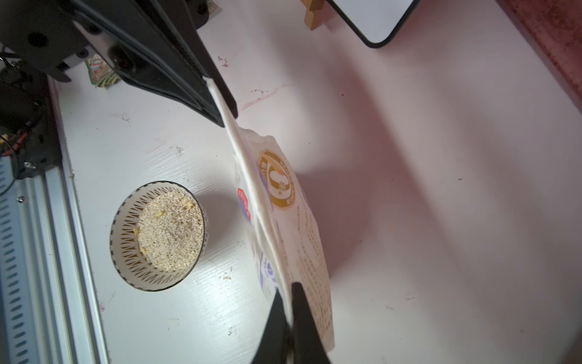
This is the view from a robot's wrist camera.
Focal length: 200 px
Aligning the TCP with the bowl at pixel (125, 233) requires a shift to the left.
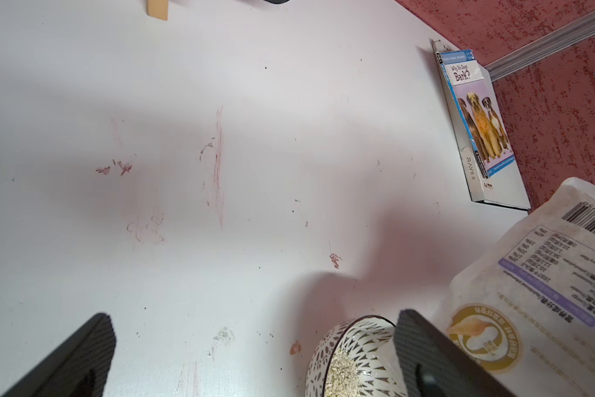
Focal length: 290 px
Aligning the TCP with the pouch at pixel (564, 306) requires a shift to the right.
